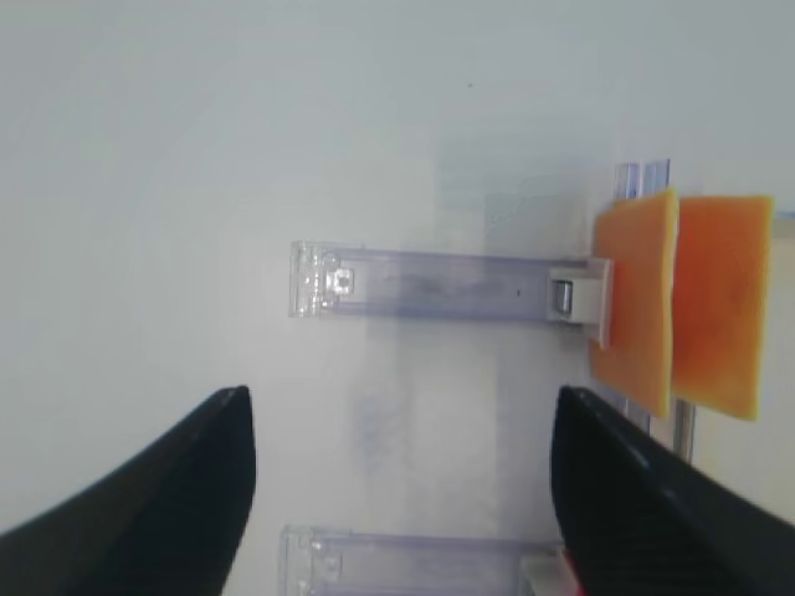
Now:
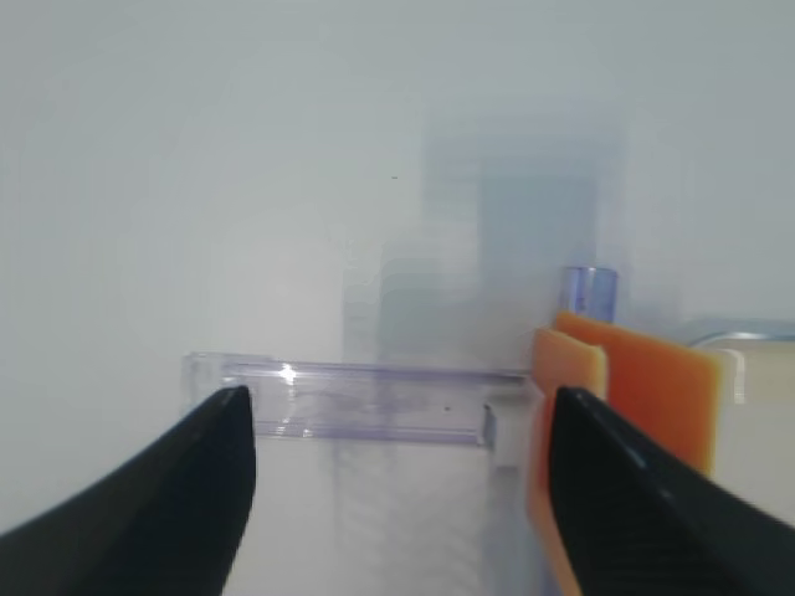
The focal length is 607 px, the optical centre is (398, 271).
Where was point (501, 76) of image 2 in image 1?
out of view
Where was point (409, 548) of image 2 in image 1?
[483, 415]
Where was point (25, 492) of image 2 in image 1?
[145, 364]
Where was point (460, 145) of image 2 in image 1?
[531, 57]
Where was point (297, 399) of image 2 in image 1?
[386, 281]
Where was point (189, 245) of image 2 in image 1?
[293, 146]
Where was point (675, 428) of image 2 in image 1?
[734, 265]
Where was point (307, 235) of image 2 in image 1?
[396, 137]
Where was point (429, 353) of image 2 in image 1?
[502, 242]
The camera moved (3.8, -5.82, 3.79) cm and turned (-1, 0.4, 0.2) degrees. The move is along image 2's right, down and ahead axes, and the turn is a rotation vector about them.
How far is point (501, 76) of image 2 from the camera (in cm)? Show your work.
Same point in image 1: out of view, so can't triangulate
Depth by eye ≈ 27.0 cm
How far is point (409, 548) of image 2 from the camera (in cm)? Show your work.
Same point in image 1: (483, 415)
Lens distortion: small
With the camera's turn undone = (483, 415) rotated by (1, -0.4, -0.2) degrees = (479, 403)
Disparity in y = 403 − 548 = -145 px
Pixels from centre = 403 − 271 = 132 px
Depth = (focal length × move down − pixels from centre × move ahead) / disparity = (607 × (-5.82) − 132 × 3.79) / (-145) = (-3532.74 − 500.28) / (-145) = -4033.02 / (-145) = 27.8 cm
